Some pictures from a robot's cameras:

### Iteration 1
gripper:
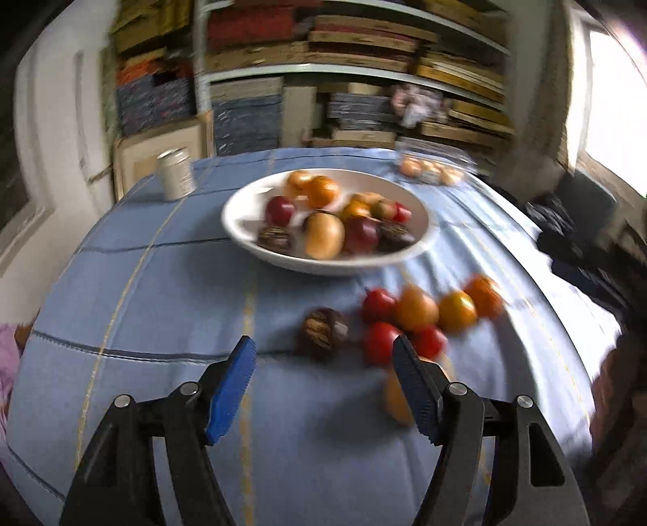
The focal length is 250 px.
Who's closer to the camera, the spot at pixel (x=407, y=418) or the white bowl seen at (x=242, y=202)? Should be the spot at pixel (x=407, y=418).
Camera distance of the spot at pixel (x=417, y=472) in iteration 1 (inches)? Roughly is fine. Looks like 4 inches.
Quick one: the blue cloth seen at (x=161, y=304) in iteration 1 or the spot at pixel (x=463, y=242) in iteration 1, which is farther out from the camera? The spot at pixel (x=463, y=242) in iteration 1 sits farther back.

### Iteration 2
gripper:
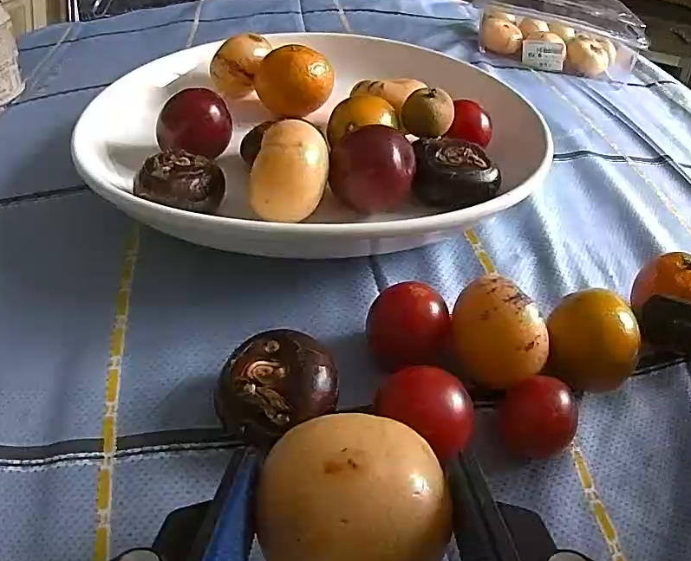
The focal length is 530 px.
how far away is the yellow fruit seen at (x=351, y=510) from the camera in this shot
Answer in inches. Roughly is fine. I'd estimate 4 inches.
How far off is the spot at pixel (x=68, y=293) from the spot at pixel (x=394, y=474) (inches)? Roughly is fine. ~7 inches

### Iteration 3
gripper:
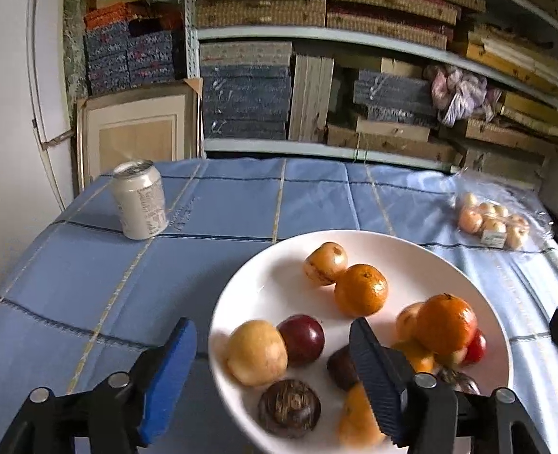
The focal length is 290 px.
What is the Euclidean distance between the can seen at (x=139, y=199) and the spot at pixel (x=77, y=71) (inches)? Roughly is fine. Straight line: 54 inches.
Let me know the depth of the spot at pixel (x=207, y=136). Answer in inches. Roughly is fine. I'd estimate 50 inches.
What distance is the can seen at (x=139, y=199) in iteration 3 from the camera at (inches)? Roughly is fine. Close to 12 inches.
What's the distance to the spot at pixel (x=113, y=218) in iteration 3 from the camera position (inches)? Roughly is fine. 15 inches from the camera.
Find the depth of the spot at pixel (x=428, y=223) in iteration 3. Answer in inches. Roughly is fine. That's 16 inches.
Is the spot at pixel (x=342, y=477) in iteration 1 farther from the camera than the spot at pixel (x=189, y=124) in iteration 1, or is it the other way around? I'd go with the spot at pixel (x=189, y=124) in iteration 1.
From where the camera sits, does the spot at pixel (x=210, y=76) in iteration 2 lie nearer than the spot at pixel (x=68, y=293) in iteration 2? nope
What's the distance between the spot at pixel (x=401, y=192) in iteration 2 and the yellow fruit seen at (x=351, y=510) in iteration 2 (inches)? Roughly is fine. It comes to 6 inches.
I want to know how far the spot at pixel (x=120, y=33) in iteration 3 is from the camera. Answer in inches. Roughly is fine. Roughly 41 inches.
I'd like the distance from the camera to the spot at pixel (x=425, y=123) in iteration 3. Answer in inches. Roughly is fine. I'd estimate 45 inches.
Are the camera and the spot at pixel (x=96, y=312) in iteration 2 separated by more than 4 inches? yep
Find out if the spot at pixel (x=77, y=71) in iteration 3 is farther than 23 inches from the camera yep
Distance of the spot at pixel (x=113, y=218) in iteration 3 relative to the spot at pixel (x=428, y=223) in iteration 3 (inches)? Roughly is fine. Looks like 18 inches.
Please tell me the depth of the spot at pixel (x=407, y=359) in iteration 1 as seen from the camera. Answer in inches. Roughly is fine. Roughly 4 inches from the viewpoint.
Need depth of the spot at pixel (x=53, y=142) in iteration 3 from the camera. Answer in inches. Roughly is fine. The spot at pixel (x=53, y=142) in iteration 3 sits about 41 inches away.
